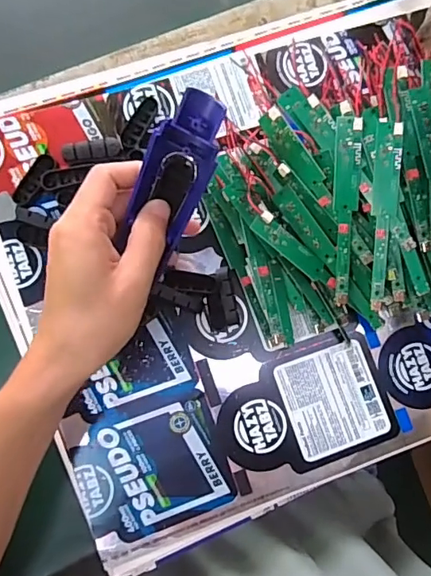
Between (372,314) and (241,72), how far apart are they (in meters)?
0.24

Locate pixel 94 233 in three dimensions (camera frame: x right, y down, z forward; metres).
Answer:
(-0.069, -0.030, 0.294)

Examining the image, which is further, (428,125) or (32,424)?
(428,125)

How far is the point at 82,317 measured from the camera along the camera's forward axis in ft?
0.97

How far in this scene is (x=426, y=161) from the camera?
1.227 ft

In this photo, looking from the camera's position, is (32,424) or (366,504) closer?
(32,424)

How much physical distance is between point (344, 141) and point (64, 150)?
0.739 feet

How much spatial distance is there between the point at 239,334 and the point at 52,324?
16.6 cm

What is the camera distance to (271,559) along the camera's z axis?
410 mm

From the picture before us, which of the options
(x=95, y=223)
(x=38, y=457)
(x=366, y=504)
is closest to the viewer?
(x=95, y=223)

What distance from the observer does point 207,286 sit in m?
0.41

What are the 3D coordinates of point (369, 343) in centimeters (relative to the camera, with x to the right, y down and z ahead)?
(13.3, 4.8, 41.6)

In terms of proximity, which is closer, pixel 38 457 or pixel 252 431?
pixel 38 457

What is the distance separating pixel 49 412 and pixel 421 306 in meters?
0.29

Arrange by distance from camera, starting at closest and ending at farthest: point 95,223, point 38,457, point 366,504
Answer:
1. point 95,223
2. point 38,457
3. point 366,504

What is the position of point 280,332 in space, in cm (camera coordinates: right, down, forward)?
(5.3, 3.6, 40.1)

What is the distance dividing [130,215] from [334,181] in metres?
0.16

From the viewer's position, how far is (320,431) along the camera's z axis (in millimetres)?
400

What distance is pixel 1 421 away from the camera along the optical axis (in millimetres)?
301

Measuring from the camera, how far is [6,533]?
0.35 meters

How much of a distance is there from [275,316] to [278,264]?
4.3cm

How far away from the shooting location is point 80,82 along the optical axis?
45.0cm

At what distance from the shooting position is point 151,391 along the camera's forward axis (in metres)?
0.41
